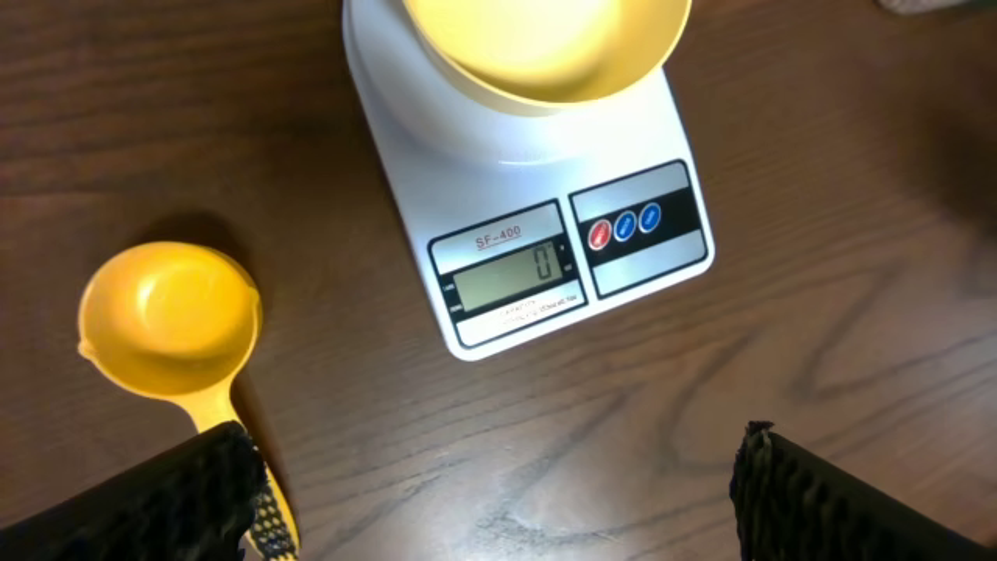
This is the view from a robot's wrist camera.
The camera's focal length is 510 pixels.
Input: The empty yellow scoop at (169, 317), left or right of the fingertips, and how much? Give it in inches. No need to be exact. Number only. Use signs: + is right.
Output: -6
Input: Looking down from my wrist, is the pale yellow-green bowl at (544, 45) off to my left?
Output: no
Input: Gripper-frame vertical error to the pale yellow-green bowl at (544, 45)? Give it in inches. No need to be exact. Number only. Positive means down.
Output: -3
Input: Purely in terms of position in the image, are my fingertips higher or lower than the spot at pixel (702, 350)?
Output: lower
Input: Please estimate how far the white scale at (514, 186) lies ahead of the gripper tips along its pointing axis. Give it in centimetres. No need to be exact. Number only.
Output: 17
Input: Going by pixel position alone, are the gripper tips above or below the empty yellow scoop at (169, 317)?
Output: below
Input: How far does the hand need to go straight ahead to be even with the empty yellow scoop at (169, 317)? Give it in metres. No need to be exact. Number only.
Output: 0.12
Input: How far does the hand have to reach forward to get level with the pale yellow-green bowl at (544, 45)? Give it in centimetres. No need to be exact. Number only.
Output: 18
